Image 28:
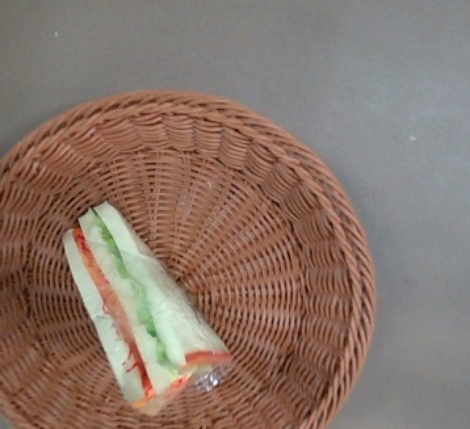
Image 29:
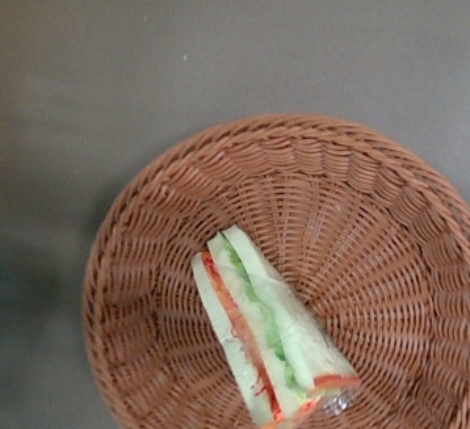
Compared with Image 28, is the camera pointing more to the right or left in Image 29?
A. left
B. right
A
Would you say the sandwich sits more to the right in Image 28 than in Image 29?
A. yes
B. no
B
